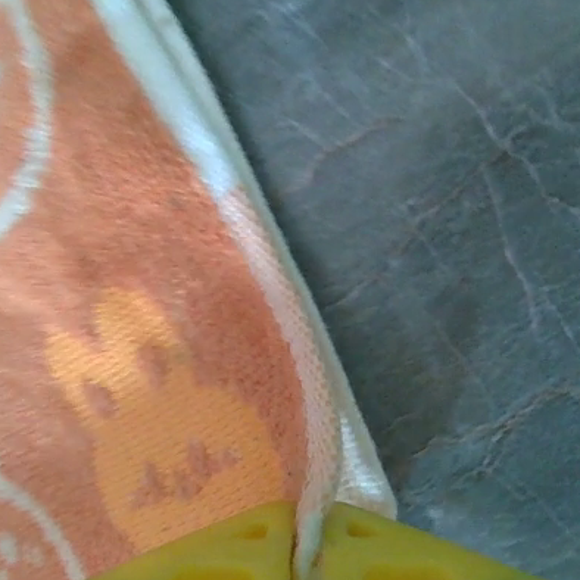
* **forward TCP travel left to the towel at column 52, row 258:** 3.3 cm.
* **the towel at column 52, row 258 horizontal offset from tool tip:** Left by 4.8 cm.
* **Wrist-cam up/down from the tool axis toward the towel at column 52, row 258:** Up.
